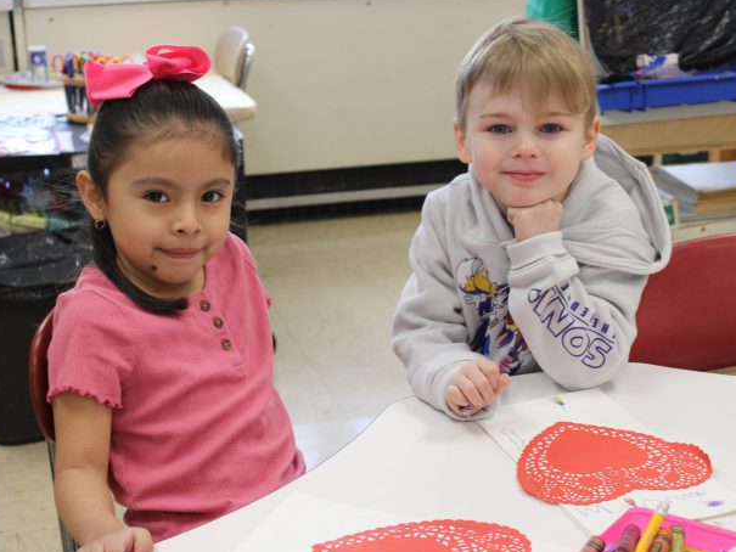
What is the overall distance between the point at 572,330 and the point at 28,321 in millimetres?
1605

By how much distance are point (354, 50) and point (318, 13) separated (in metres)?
0.21

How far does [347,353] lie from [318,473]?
2043 mm

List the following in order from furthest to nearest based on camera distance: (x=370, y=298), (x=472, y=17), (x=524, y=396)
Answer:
(x=472, y=17)
(x=370, y=298)
(x=524, y=396)

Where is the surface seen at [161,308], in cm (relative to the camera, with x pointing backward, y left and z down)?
(-118, 24, 4)

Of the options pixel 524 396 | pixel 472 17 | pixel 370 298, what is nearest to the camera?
pixel 524 396

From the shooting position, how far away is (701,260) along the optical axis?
1457 millimetres

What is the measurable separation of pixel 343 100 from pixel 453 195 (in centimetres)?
285

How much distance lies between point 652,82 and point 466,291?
1.27 meters

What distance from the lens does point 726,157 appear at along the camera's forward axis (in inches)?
158

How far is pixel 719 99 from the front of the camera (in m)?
2.47

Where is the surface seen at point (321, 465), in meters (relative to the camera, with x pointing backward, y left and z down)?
(-1.03, 0.05, 0.19)

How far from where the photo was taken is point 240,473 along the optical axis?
1.23 metres

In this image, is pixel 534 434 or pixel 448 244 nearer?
pixel 534 434

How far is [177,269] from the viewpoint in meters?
1.16

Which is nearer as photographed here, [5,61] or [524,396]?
[524,396]

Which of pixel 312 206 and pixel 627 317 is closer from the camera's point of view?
pixel 627 317

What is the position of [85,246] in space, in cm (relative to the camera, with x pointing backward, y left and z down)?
(-129, 36, -4)

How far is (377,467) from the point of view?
1033 mm

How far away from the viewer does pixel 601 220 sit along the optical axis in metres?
1.34

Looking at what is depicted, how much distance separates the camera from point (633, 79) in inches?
97.1

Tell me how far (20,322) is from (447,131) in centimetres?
235

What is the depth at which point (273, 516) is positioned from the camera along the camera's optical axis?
3.07 feet
